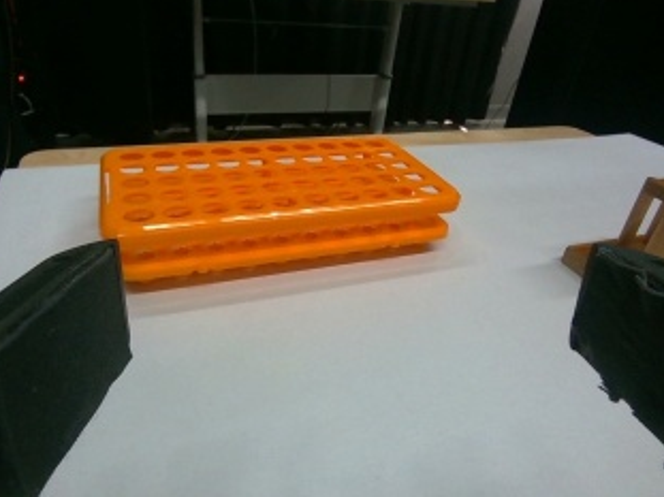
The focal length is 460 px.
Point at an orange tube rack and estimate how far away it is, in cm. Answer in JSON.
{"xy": [274, 203], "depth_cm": 30.6}
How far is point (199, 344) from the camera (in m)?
0.253
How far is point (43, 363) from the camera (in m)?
0.063
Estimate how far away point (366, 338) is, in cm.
27.0
